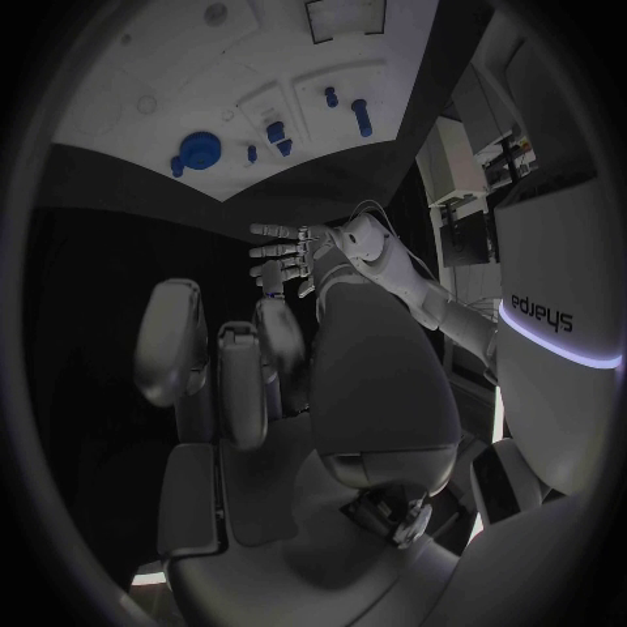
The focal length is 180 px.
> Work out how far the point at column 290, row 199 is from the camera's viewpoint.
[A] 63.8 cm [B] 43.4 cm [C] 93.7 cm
[B] 43.4 cm
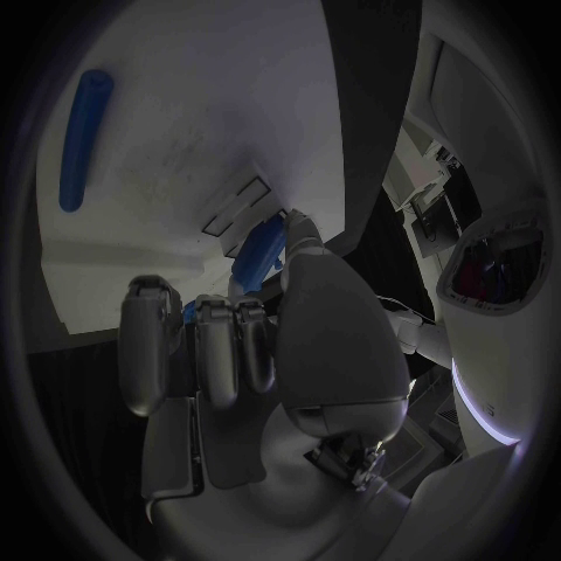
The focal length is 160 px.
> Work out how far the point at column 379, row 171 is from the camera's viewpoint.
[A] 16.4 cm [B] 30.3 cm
[A] 16.4 cm
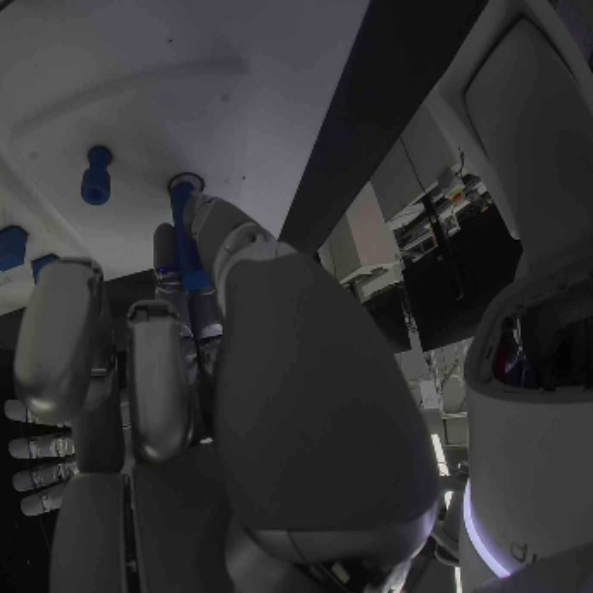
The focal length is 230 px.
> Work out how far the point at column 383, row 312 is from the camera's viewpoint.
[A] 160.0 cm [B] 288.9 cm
[A] 160.0 cm
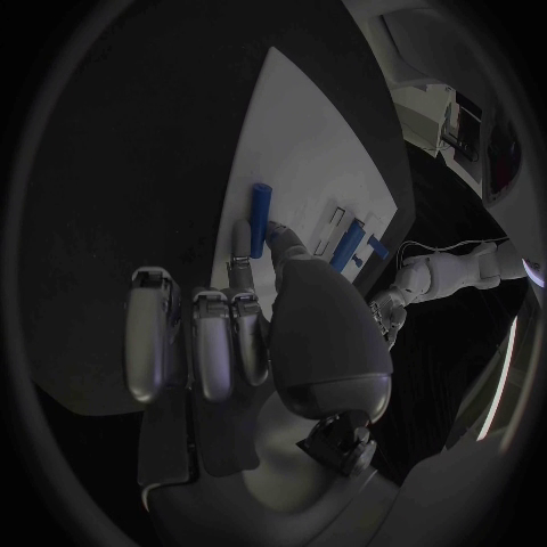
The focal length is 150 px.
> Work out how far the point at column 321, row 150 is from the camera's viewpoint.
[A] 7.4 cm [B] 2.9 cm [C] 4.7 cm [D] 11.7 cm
[D] 11.7 cm
